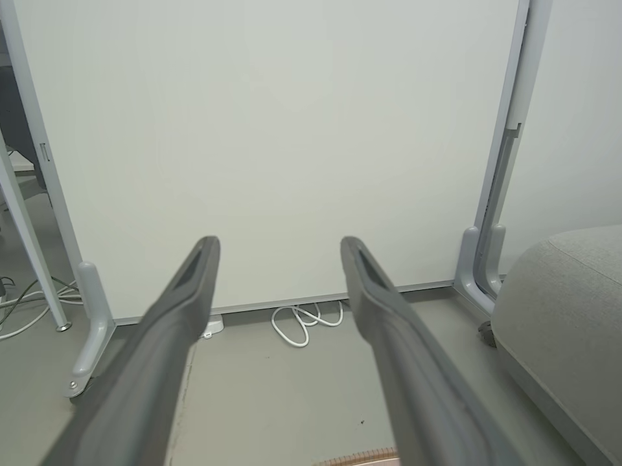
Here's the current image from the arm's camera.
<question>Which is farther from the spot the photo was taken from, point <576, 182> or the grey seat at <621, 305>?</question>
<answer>point <576, 182></answer>
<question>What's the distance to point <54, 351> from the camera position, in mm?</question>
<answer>751 millimetres</answer>
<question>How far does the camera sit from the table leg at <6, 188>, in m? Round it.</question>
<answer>0.67 metres</answer>
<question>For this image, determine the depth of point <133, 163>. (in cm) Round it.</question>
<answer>61 centimetres</answer>
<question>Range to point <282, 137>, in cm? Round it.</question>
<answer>65 centimetres</answer>
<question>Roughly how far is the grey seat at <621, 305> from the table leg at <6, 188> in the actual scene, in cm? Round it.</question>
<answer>118 centimetres</answer>
